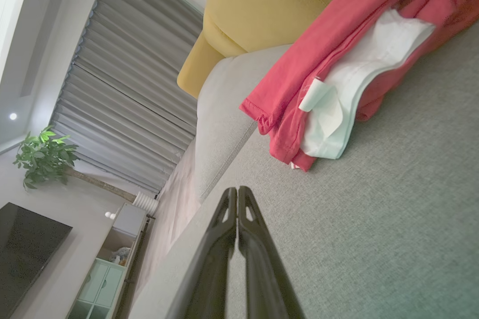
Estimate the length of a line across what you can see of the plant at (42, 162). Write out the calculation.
True size ≈ 74.8 cm
Edge pixels: (30, 188), (56, 137)
Apparent size = √((56 − 30)² + (188 − 137)²) = 57 px
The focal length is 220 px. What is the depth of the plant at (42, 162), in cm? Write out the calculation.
Depth = focal length × true size ÷ apparent size = 220 × 74.8 ÷ 57 = 288.7 cm
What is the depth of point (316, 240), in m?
0.17
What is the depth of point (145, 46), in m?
3.12
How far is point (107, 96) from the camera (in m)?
3.31
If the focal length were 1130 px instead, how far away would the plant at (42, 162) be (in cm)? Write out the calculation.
Depth = focal length × true size ÷ apparent size = 1130 × 74.8 ÷ 57 = 1482.9 cm
